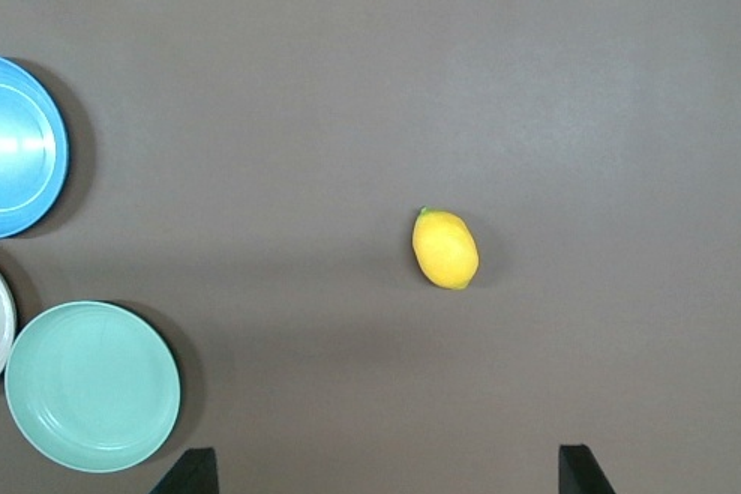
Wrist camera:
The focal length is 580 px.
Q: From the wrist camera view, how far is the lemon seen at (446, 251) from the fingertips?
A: roughly 41.5 centimeters
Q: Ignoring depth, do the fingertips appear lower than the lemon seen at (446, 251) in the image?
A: yes
